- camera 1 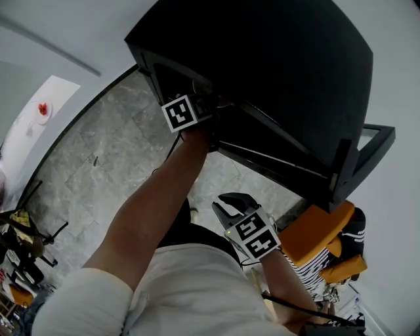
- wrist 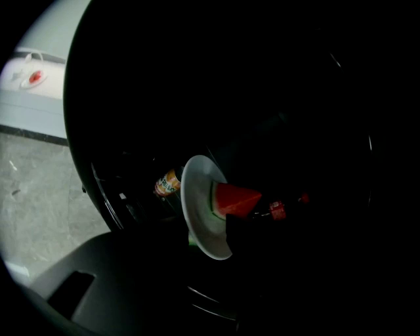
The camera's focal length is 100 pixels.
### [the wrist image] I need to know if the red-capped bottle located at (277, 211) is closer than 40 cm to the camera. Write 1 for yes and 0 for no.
1

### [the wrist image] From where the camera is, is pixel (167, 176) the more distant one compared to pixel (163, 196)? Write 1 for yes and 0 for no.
0

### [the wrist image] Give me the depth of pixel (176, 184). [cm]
25.7 cm.

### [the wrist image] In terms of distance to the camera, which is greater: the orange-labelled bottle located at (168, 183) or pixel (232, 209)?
The orange-labelled bottle located at (168, 183).

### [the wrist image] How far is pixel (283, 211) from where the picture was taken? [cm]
17.5 cm.

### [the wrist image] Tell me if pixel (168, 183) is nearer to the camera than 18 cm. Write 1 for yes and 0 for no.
0

